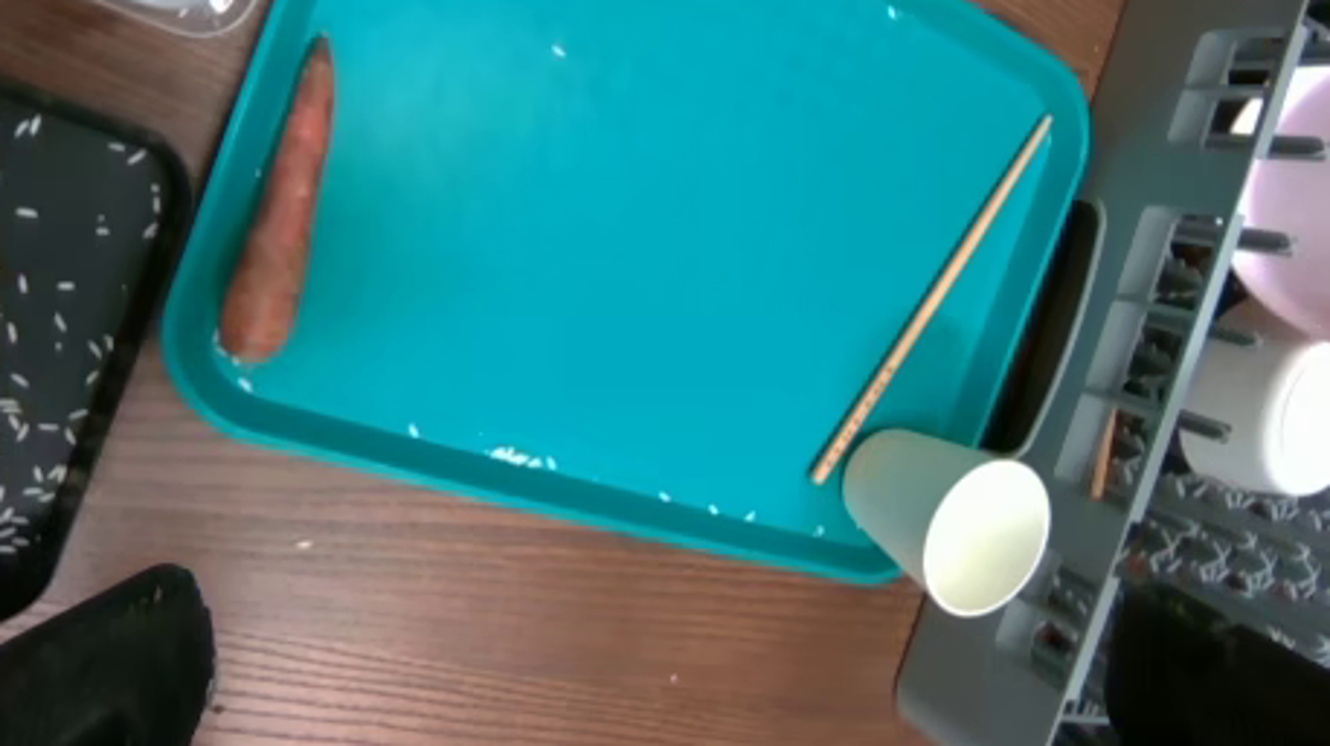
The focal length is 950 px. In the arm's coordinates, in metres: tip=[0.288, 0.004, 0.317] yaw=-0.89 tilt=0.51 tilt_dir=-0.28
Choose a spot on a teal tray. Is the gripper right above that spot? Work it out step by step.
Teal tray: at (689, 117)
Spot straight below the gripper: (332, 240)
Error right in the picture ≈ 0.160 m
Error up in the picture ≈ 0.050 m
Picture right, in the arm's axes = (cos(yaw), sin(yaw)) = (cos(-0.89), sin(-0.89)) = (0.629, -0.777)
Picture up, in the arm's axes = (-sin(yaw), cos(yaw)) = (0.777, 0.629)
Move = error right × picture right + error up × picture up = 0.160 × (0.629, -0.777) + 0.050 × (0.777, 0.629) = (0.139, -0.093) m
Goal = tip + move = (0.288, 0.004) + (0.139, -0.093) = (0.427, -0.089) m
Distance to move = √(0.139² + (-0.093)²) = 0.167 m
Lined up (within 0.02 m)? 0.167 ≥ 0.02, so no
